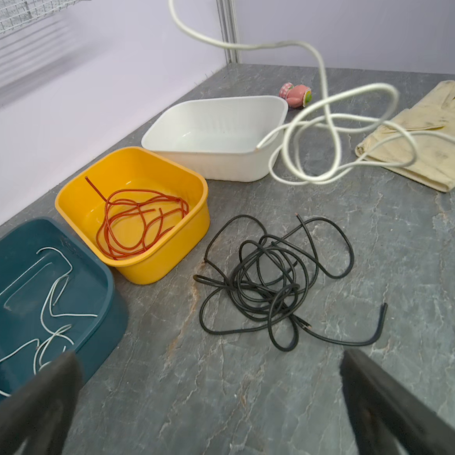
To get the yellow plastic tub at 131,168 out of the picture by the longest sideways route, do I slide it right or left?
[a] right
[b] left
a
Which way should the yellow plastic tub at 131,168 be pushed to move it toward the middle of the photo, right or left?
[a] left
[b] right
b
